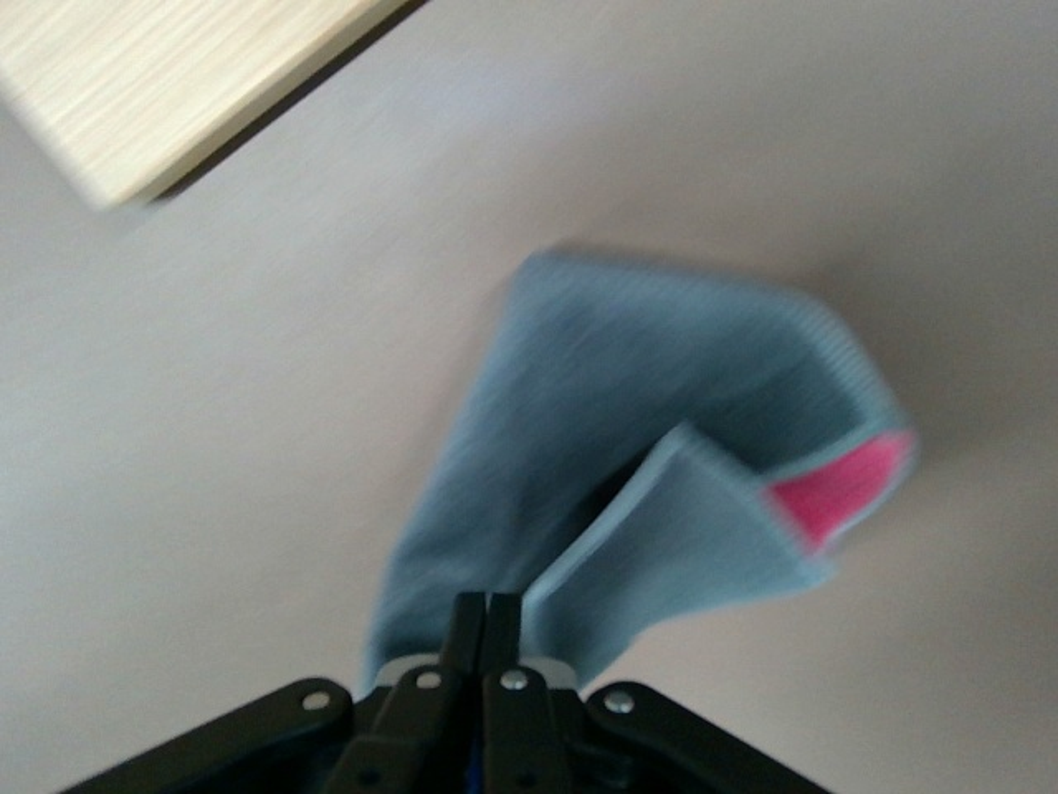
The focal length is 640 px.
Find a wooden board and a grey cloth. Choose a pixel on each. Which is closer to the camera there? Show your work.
Wooden board: pixel (129, 90), depth ≈ 17.5 cm
Grey cloth: pixel (645, 392), depth ≈ 20.0 cm
Compare the depths: 17.5 < 20.0
Closer to the camera: wooden board
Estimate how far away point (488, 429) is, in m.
0.203
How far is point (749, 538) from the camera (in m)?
0.192
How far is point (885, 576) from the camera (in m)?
0.232
